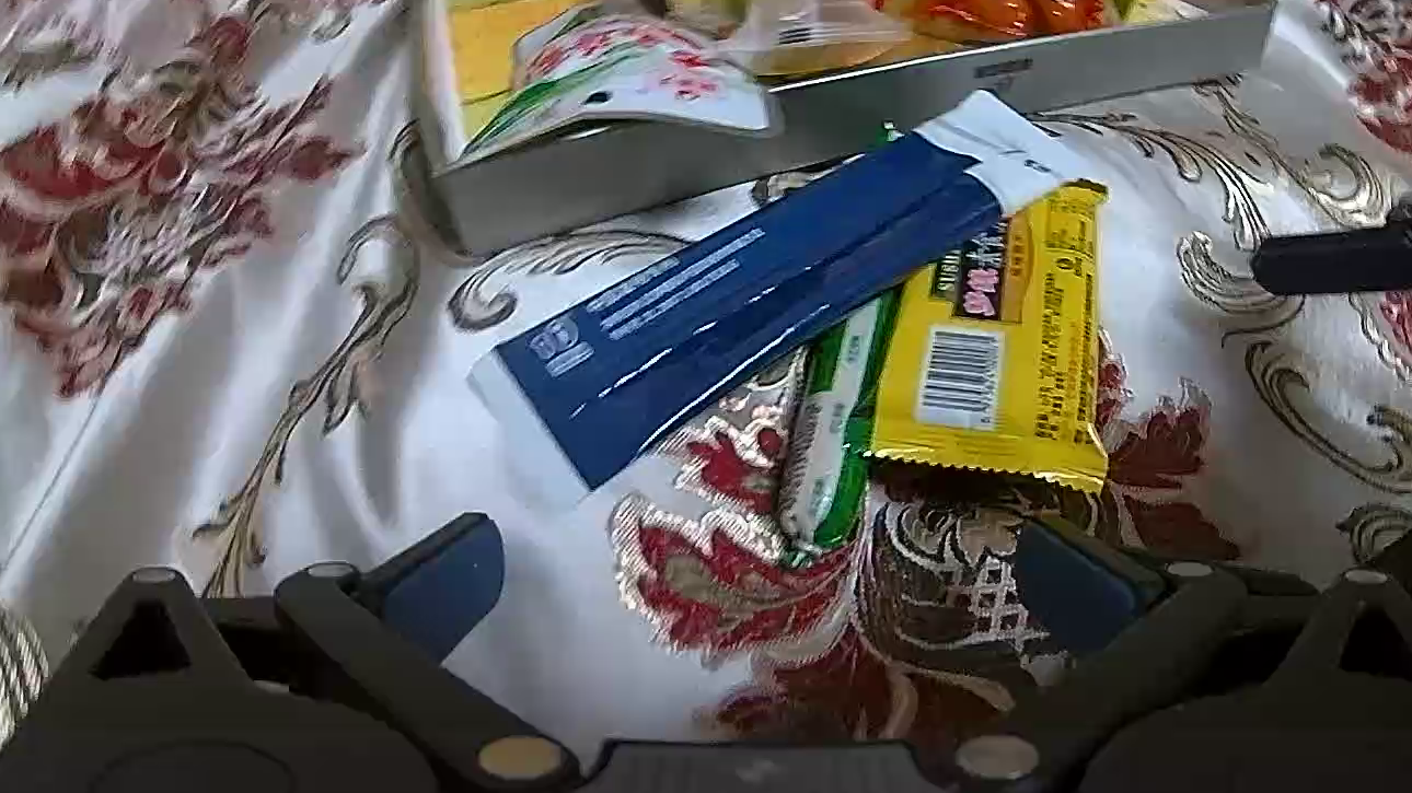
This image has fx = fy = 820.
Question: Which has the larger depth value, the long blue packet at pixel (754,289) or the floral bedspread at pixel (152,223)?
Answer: the floral bedspread

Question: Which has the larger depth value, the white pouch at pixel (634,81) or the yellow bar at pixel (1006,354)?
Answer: the white pouch

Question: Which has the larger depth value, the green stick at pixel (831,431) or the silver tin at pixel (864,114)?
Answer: the silver tin

